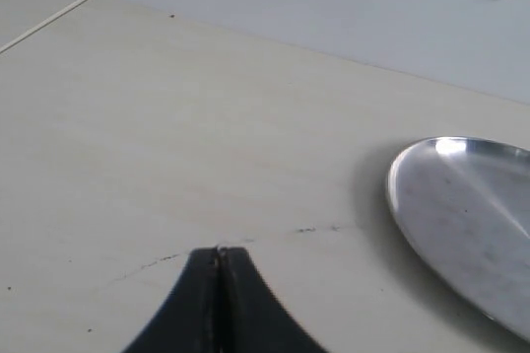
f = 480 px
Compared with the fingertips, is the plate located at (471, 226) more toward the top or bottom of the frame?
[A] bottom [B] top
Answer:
B
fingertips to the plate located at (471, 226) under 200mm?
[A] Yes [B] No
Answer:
B
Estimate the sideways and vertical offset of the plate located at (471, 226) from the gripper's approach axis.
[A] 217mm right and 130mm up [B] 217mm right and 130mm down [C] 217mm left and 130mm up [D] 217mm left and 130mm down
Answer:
B
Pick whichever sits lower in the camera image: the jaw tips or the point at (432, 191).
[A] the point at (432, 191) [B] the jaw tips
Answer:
B
